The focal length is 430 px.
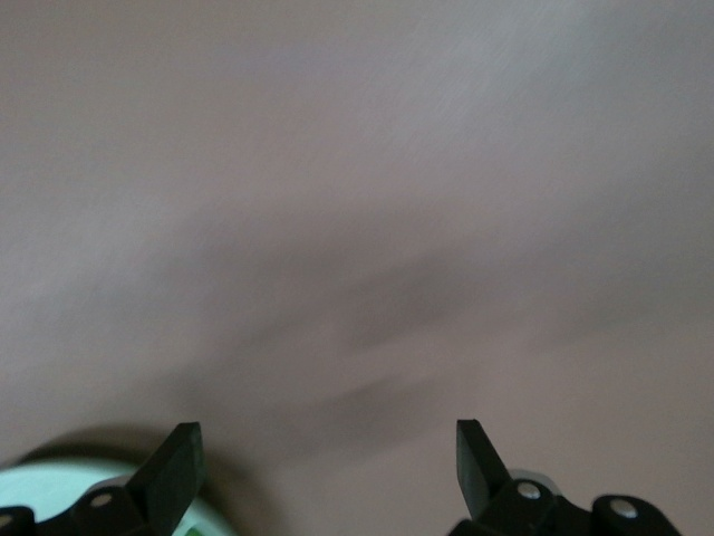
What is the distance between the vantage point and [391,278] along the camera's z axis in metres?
0.214

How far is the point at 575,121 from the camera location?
0.195 meters

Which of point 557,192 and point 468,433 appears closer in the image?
point 468,433

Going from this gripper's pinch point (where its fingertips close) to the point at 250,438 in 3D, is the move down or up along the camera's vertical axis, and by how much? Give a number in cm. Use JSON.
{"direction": "down", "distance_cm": 3.3}

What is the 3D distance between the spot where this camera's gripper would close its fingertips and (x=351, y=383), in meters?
0.064

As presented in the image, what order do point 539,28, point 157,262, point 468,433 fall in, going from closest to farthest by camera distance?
point 468,433
point 539,28
point 157,262

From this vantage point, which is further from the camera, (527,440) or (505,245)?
(527,440)

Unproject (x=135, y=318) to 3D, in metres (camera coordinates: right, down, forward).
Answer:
(-0.117, 0.026, 0.224)

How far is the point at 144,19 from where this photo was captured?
191mm

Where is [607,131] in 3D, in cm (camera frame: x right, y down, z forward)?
(11.3, -6.3, 19.5)

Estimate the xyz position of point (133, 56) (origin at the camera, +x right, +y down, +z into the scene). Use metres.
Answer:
(-0.103, -0.097, 0.195)

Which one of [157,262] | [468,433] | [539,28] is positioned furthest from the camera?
[157,262]

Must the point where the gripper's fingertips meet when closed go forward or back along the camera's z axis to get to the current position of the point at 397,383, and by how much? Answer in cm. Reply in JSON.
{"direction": "forward", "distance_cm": 6.3}

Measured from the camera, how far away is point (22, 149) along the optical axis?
0.675 ft

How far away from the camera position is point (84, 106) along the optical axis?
0.657 ft

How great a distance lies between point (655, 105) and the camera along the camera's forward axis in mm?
192

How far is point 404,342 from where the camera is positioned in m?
0.222

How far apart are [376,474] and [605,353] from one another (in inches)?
5.43

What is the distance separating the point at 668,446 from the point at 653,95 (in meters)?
0.181

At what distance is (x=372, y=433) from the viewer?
9.21 inches

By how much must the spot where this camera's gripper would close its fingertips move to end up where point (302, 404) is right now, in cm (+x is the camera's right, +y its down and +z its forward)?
(-2.0, 1.3, 6.8)

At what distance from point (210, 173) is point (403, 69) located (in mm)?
102

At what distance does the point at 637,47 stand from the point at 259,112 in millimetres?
170

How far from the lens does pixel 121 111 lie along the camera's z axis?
0.200 metres

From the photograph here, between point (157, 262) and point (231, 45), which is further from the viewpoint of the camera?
point (157, 262)

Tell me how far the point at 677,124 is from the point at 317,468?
0.248 m

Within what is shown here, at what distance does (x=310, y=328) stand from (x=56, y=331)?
0.136m
